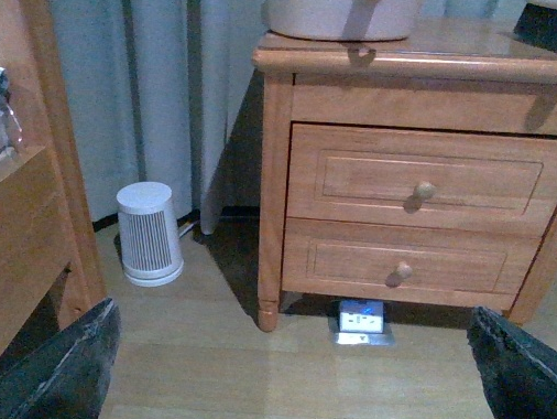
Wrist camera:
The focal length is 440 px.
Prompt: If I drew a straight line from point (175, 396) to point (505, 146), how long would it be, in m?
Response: 0.609 m

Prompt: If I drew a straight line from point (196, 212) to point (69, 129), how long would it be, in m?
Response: 0.544 m

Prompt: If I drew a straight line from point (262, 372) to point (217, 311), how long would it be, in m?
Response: 0.166 m

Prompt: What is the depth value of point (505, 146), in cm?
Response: 61.2 cm

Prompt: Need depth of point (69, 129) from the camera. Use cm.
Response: 57.4 cm

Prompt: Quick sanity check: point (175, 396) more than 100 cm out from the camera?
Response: No

